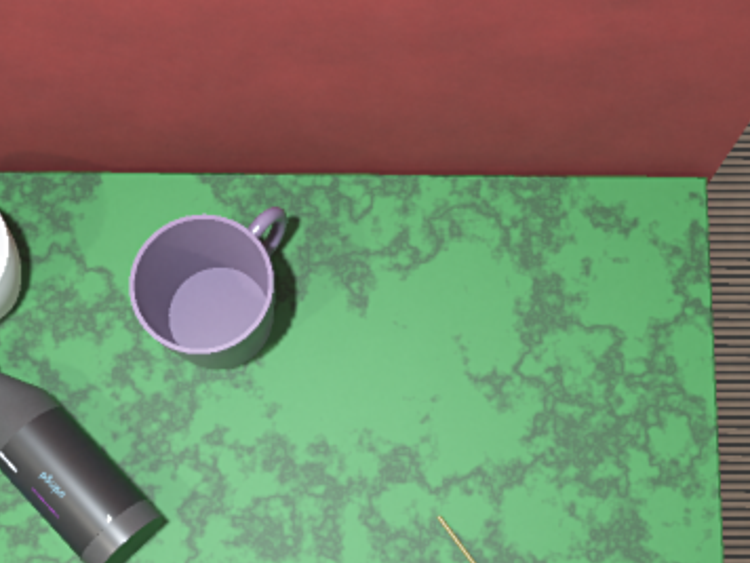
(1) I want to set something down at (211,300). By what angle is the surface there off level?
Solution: 0°
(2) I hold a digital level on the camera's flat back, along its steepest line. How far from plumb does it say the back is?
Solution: 75°
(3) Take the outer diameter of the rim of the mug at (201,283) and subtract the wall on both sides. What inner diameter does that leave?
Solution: 0.084 meters
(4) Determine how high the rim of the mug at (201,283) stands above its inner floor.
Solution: 0.087 meters
